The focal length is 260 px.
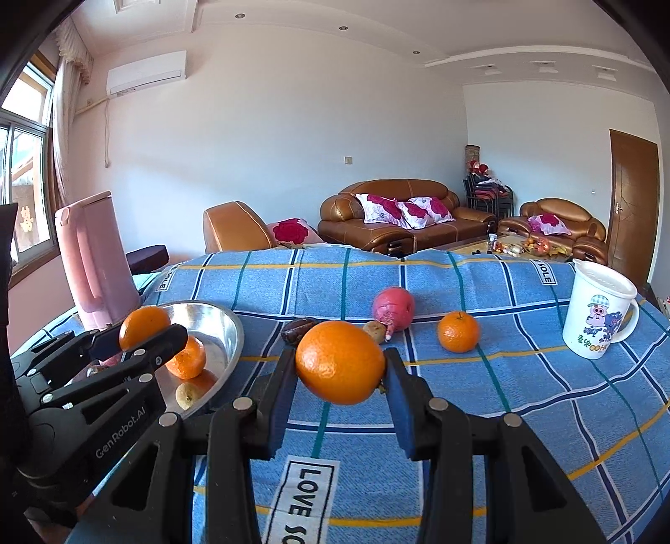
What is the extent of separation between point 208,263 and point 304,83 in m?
2.738

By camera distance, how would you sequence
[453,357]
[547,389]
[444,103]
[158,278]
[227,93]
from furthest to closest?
[444,103] > [227,93] > [158,278] > [453,357] > [547,389]

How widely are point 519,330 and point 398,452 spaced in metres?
0.231

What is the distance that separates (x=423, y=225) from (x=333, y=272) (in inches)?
91.28

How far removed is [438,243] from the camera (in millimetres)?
2341

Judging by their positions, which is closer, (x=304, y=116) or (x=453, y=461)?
(x=453, y=461)

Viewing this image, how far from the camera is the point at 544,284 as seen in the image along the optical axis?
0.287 meters

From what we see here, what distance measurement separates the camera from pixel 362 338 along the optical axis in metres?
0.107

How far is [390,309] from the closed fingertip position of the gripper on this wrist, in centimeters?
15.7

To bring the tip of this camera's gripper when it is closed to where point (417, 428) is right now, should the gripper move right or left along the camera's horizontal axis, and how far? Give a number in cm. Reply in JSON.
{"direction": "right", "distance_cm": 2.2}

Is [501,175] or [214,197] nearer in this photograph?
[214,197]

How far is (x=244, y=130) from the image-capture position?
6.596 feet

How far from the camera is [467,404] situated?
183 mm

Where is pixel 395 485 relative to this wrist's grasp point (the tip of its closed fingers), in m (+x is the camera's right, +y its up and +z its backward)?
(0.037, -0.094, -0.001)

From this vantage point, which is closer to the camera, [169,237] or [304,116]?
[169,237]

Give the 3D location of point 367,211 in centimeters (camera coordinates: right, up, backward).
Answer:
(28.5, 72.5, -236.5)

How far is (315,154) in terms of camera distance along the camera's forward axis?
8.051 feet

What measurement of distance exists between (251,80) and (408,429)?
2.872 meters

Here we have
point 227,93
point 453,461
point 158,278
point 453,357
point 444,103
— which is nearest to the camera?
point 453,461

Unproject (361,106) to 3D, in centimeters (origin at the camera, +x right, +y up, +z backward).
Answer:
(27.7, 216.7, -249.6)

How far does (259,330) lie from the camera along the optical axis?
12.03 inches

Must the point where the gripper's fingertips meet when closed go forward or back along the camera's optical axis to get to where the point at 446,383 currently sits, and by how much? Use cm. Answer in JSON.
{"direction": "forward", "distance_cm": 8.1}

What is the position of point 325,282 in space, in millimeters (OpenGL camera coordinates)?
(-17, 8, -347)

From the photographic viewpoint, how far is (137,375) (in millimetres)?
92

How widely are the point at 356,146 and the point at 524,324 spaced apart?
114.90 inches

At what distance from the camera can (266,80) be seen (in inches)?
74.49

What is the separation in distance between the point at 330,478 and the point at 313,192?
2.720m
